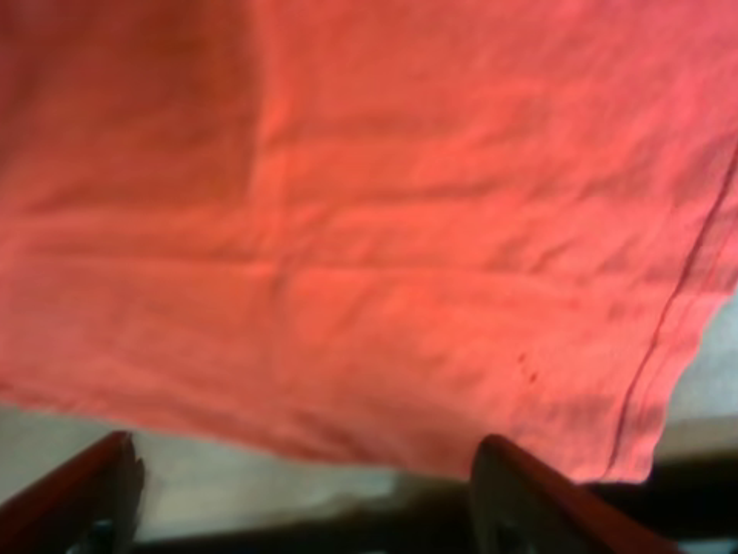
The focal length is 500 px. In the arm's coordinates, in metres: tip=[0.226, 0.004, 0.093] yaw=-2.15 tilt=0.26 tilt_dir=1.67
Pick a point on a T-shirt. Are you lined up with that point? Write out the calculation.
T-shirt: pixel (342, 231)
Where the gripper would land: (366, 212)
Gap right in the picture ≈ -0.008 m
Gap up in the picture ≈ -0.009 m
Picture right, in the arm's axes = (cos(yaw), sin(yaw)) = (cos(-2.15), sin(-2.15)) = (-0.547, -0.837)
Picture up, in the arm's axes = (-sin(yaw), cos(yaw)) = (0.837, -0.547)
Move = gap right × picture right + gap up × picture up = -0.008 × (-0.547, -0.837) + (-0.009) × (0.837, -0.547) = (-0.003, 0.012) m
Goal = tip + move = (0.226, 0.004) + (-0.003, 0.012) = (0.223, 0.016) m
Length of the move = √((-0.003)² + 0.012²) = 0.012 m
Lined up (within 0.02 m)? 0.012 < 0.02, so yes
